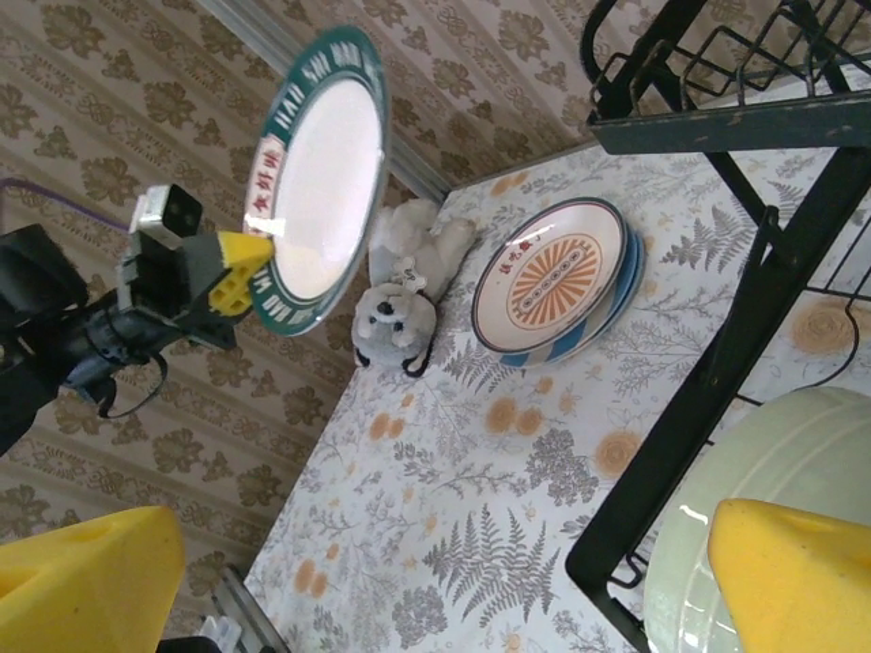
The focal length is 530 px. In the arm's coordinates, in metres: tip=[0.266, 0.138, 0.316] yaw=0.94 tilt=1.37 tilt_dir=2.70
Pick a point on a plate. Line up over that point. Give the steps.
Plate: at (316, 184)
Where the gripper would land: below the picture
Error right in the picture ≈ -0.120 m
Error up in the picture ≈ 0.311 m
Picture right, in the arm's axes = (cos(yaw), sin(yaw)) = (cos(0.94), sin(0.94)) = (0.590, 0.808)
Picture up, in the arm's axes = (-sin(yaw), cos(yaw)) = (-0.808, 0.590)
Move = error right × picture right + error up × picture up = -0.120 × (0.590, 0.808) + 0.311 × (-0.808, 0.590) = (-0.322, 0.087) m
Goal = tip + move = (0.266, 0.138) + (-0.322, 0.087) = (-0.056, 0.225) m
Distance to move = √((-0.322)² + 0.087²) = 0.334 m
Already lined up (within 0.02 m)? 0.334 ≥ 0.02, so no
